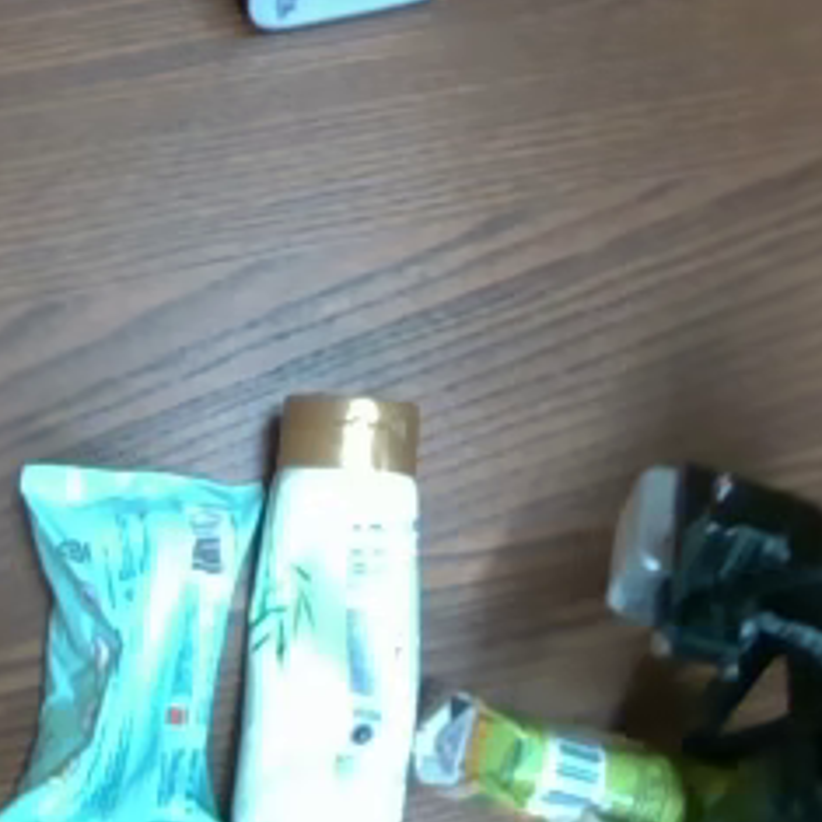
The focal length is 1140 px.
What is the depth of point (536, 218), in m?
0.457
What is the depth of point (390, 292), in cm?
44.2
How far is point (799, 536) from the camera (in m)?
0.319
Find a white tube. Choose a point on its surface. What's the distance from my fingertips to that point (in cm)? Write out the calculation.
Where the fingertips would meet: at (284, 766), depth ~ 9.5 cm
White tube: at (334, 673), depth ~ 36.5 cm
Ahead = object depth - fingertip depth = 36.5 - 9.5 = 27.0 cm
Right of the fingertips ~ 1.3 cm
Down from the fingertips ~ 6.6 cm
Total distance = sqrt(ahead**2 + right**2 + down**2) = sqrt(27.0**2 + 1.3**2 + 6.6**2) = 27.8 cm
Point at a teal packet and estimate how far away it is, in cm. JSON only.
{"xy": [145, 540], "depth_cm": 37.9}
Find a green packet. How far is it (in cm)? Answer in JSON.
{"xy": [620, 799], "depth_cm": 35.7}
